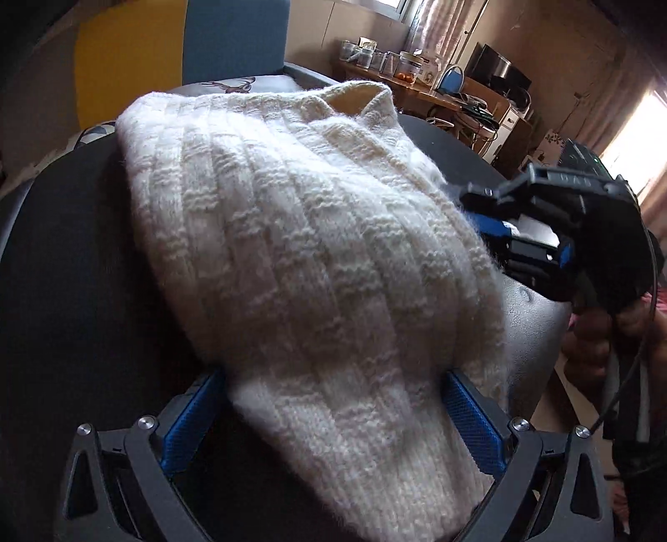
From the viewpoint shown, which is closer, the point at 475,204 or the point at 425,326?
the point at 425,326

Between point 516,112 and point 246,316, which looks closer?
point 246,316

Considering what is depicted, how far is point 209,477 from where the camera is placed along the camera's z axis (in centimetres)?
8.8

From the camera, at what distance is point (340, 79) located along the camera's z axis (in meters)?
1.004

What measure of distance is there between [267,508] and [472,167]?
550 millimetres

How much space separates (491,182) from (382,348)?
0.457 meters

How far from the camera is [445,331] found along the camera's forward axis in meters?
0.112

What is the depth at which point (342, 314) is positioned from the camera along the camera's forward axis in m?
0.100

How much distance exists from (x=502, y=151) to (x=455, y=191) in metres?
2.629

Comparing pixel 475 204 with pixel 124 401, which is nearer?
pixel 124 401

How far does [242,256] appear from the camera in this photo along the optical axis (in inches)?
3.85

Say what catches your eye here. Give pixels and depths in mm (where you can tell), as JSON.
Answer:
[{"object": "cream knitted sweater", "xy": [316, 250]}, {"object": "cluttered wooden desk", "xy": [436, 98], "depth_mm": 865}]

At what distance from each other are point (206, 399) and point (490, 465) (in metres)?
0.112

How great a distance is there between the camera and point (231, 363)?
105mm

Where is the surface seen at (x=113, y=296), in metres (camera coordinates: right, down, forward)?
(-0.136, 0.003, 0.116)

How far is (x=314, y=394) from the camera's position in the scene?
96mm

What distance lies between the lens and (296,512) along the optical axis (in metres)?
0.088

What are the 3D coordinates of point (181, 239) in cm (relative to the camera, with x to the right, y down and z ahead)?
(-6.5, -2.3, 9.4)
